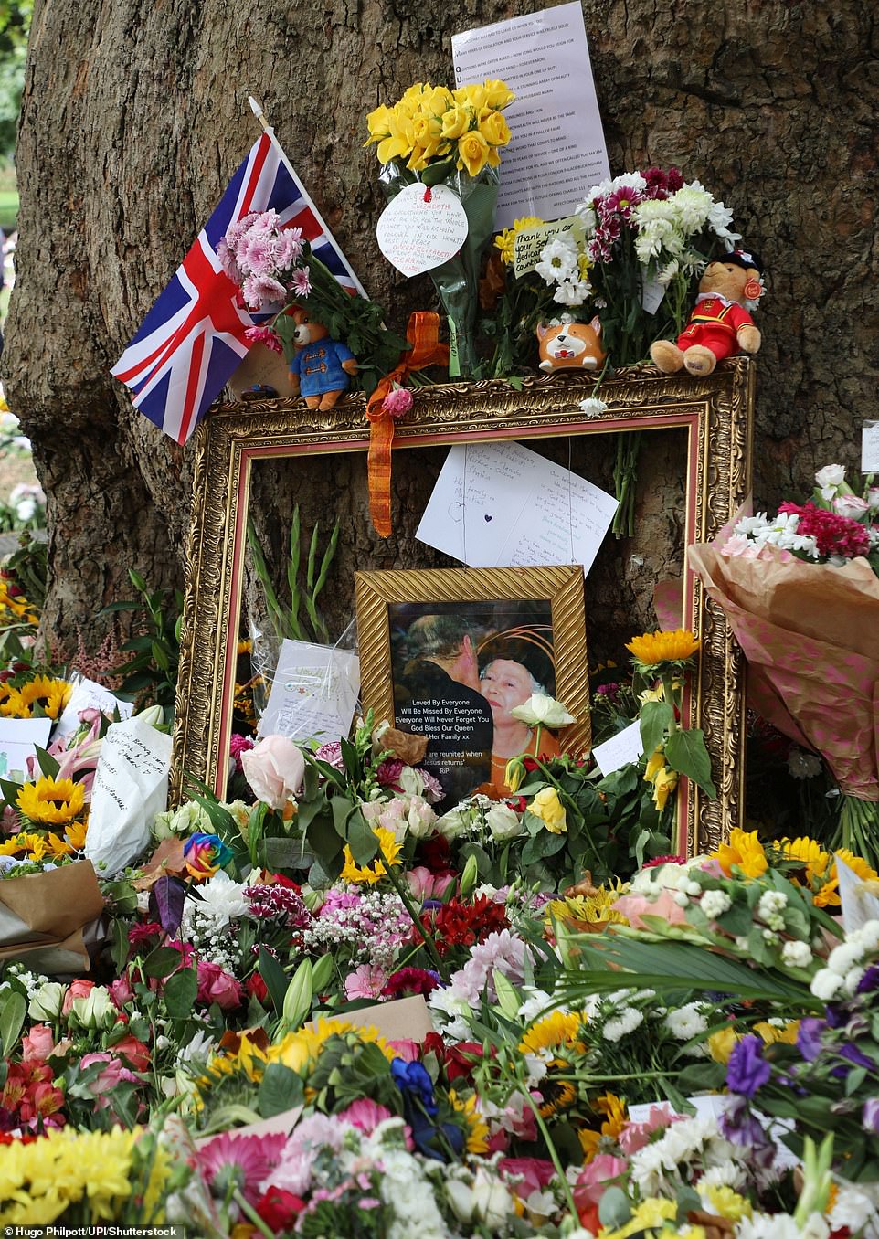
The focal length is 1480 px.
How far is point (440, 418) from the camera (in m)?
2.149
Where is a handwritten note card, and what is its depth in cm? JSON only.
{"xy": [514, 511], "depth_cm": 216.3}
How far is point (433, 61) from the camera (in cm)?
218.3
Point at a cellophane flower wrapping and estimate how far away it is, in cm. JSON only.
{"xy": [465, 258], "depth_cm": 210.3}
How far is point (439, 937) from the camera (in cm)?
186.6
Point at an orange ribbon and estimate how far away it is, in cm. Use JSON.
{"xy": [386, 421], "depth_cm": 216.6}
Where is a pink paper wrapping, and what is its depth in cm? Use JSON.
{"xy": [807, 650], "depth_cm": 183.0}
